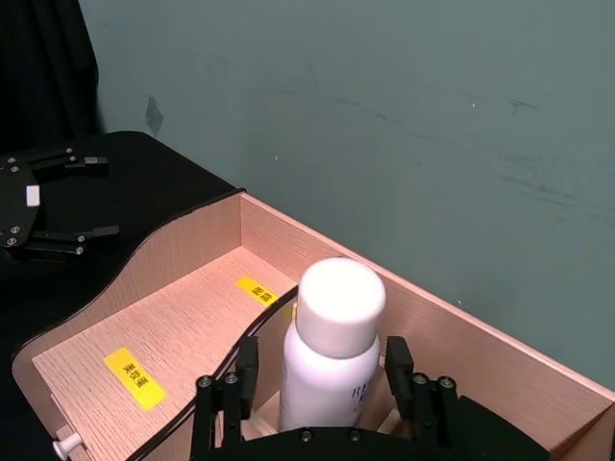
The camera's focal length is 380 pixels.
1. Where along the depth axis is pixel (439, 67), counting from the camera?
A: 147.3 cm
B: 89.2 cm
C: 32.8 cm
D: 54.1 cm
C: 32.8 cm
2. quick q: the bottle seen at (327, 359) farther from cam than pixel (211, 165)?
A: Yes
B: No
B: No
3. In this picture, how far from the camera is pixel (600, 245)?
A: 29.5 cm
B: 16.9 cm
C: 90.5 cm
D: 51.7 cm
A: 29.5 cm
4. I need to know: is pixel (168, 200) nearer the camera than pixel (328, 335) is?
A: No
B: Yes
A: No
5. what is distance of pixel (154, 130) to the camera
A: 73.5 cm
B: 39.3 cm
A: 73.5 cm
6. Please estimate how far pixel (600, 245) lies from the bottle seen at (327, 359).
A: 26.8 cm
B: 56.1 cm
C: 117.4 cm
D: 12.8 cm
A: 26.8 cm
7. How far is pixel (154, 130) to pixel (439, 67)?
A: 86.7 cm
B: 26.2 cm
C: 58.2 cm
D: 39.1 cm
C: 58.2 cm
